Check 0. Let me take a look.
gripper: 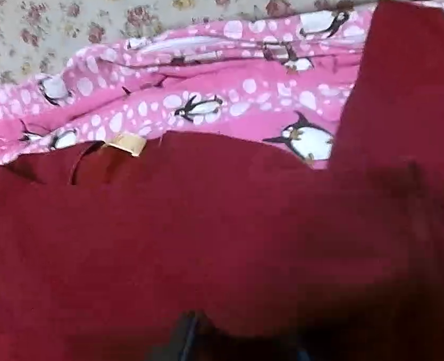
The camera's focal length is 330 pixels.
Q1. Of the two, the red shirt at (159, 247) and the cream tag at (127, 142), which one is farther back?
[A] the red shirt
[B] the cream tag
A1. B

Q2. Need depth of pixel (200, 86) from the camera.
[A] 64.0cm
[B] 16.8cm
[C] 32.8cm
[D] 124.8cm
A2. C

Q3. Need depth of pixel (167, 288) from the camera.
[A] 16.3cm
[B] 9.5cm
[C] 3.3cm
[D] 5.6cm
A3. A

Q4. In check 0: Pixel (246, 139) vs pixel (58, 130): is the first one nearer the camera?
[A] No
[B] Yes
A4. B

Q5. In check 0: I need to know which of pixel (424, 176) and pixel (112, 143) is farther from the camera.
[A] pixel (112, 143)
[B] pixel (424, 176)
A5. A

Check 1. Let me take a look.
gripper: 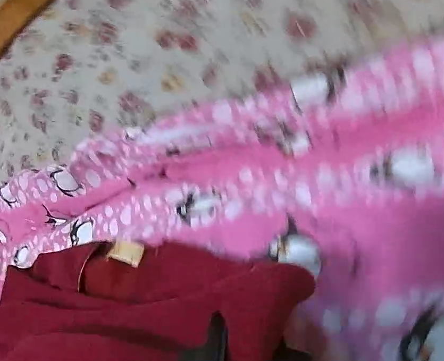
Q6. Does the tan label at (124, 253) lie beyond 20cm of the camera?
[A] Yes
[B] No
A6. A

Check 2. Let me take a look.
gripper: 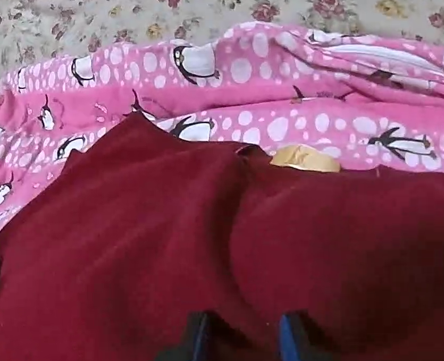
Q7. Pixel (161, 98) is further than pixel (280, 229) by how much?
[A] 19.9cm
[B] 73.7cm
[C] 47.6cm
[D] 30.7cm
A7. A

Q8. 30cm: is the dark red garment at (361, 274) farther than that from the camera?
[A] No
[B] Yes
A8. A

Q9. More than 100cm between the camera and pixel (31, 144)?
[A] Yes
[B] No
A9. B

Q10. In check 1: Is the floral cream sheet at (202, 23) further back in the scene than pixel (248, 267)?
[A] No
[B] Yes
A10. B

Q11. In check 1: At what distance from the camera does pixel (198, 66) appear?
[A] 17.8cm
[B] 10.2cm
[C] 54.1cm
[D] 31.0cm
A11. D

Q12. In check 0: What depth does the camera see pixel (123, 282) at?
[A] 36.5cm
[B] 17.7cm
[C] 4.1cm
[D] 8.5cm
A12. B

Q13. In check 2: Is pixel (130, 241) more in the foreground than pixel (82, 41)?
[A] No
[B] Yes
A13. B

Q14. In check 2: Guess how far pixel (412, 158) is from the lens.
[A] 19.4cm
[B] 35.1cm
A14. A

